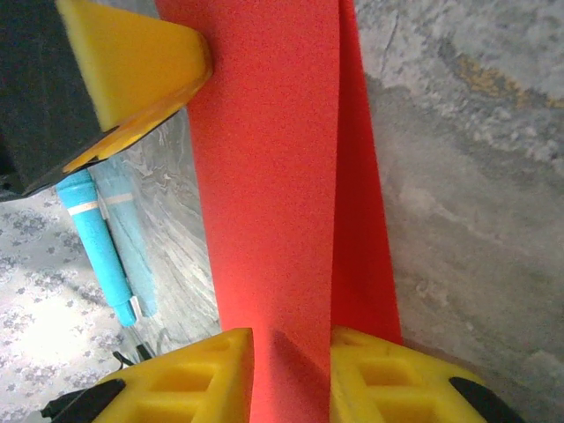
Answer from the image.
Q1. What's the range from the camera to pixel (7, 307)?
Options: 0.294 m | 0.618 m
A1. 0.618 m

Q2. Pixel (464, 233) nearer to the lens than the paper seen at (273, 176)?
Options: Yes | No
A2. Yes

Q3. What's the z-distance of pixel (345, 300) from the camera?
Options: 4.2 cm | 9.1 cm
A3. 9.1 cm

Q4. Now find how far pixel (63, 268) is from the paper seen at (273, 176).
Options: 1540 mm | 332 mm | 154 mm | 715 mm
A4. 715 mm

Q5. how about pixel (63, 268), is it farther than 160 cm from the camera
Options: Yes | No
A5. No

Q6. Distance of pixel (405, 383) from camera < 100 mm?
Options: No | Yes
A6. Yes

